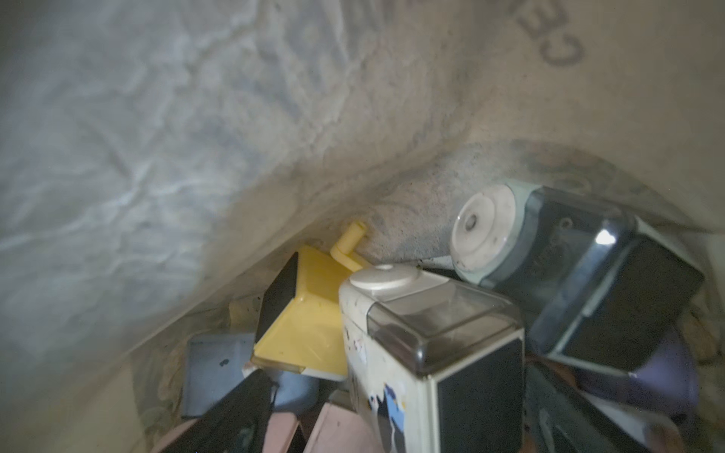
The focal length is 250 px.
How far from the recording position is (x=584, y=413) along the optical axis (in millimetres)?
63

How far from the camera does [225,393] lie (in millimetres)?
150

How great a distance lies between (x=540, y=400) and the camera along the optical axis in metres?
0.078

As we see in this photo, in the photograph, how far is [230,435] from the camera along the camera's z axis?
7.9 cm

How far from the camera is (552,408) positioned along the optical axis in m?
0.072

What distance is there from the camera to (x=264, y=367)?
0.467 feet

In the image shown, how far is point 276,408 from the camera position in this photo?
0.144 metres

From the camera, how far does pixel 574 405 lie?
0.066 metres

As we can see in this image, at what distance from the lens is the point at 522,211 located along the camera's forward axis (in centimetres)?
10.6
